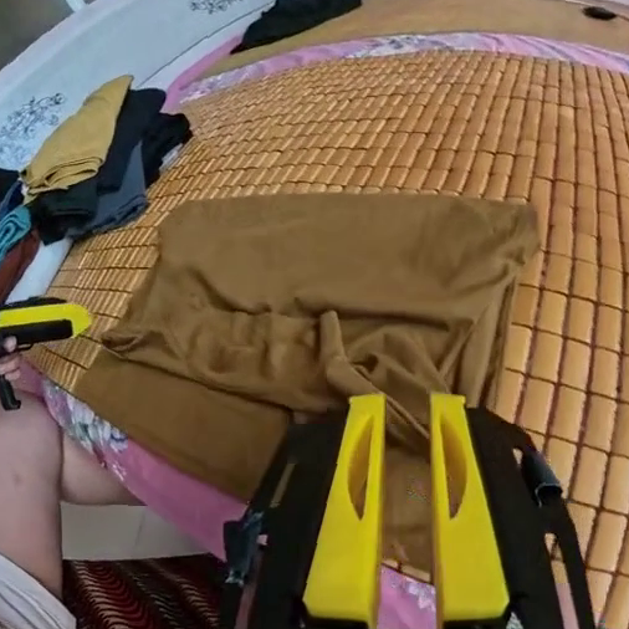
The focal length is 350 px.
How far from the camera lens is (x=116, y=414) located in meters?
0.41

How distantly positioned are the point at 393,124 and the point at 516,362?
43.9 cm

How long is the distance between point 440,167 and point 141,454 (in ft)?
1.66

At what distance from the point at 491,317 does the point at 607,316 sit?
0.11 meters

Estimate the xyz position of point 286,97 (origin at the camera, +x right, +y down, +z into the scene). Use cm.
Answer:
(-8.7, -49.0, 74.4)

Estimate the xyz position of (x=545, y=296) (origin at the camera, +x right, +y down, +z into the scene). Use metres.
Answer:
(0.201, -0.025, 0.268)

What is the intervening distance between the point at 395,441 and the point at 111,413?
0.37 metres

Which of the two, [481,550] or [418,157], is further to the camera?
[418,157]

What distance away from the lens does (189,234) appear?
1.671ft

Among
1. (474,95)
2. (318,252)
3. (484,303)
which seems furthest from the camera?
(474,95)

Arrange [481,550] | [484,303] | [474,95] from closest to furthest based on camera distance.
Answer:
[481,550]
[484,303]
[474,95]

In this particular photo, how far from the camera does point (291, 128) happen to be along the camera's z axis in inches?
24.87

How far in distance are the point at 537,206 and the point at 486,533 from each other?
0.38 metres

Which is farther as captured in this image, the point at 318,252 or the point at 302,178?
the point at 302,178

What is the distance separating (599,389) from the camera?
0.683 feet

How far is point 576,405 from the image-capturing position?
0.21 metres

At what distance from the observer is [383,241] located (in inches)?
13.97

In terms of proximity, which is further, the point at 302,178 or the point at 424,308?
the point at 302,178

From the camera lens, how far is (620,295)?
238 mm

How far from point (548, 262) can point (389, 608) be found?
1.104 ft

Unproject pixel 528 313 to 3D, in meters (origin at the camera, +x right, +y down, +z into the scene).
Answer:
(0.182, -0.007, 0.266)

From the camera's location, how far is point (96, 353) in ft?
1.66

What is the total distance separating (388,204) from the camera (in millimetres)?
380
